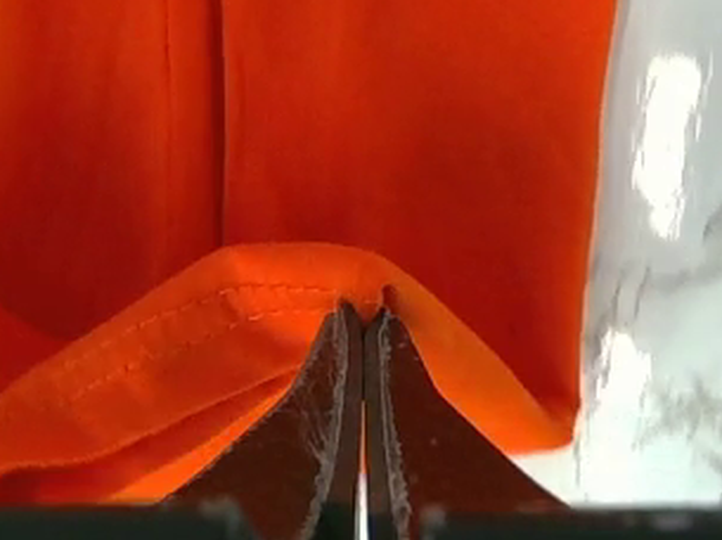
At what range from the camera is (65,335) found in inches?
9.24

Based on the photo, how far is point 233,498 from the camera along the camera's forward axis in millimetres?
82

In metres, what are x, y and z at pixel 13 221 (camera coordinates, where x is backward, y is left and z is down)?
(-0.233, 0.087, -0.012)

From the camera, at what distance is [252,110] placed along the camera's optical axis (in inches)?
8.50

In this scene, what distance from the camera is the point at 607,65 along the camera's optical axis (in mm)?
208

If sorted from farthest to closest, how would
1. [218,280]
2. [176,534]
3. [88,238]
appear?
1. [88,238]
2. [218,280]
3. [176,534]

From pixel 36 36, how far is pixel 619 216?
0.485ft

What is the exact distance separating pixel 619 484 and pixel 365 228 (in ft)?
0.326

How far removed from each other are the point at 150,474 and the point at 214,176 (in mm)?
75

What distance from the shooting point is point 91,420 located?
0.179 m

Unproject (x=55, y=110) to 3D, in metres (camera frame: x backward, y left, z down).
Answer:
(-0.225, 0.075, -0.039)

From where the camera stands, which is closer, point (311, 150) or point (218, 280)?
point (218, 280)

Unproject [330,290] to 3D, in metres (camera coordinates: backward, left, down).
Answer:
(-0.156, 0.005, 0.003)

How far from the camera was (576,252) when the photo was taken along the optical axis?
0.220 meters

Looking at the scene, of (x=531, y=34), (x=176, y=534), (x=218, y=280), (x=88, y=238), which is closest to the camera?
(x=176, y=534)

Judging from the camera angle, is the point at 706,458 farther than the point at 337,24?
Yes

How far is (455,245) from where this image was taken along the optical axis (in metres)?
0.217

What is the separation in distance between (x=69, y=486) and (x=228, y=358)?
0.043 m

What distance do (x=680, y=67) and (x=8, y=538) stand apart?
204 mm

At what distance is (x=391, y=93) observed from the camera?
20.8 cm

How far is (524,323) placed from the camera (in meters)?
0.223

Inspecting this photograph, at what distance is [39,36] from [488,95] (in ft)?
0.357

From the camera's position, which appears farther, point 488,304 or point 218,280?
point 488,304
